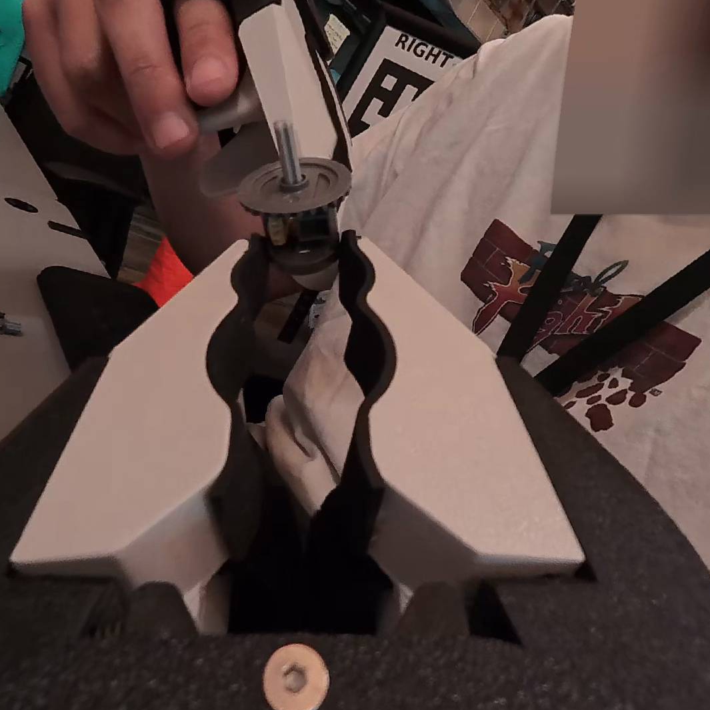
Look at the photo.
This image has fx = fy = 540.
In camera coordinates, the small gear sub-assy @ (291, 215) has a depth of 12.3 cm.
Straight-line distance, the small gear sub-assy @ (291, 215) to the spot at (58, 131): 135.5 cm.
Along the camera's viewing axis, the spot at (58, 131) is 116.9 cm out.
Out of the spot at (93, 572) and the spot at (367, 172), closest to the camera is the spot at (93, 572).
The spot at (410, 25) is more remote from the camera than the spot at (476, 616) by 68.5 cm.
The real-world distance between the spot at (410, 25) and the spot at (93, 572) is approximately 86.5 cm.
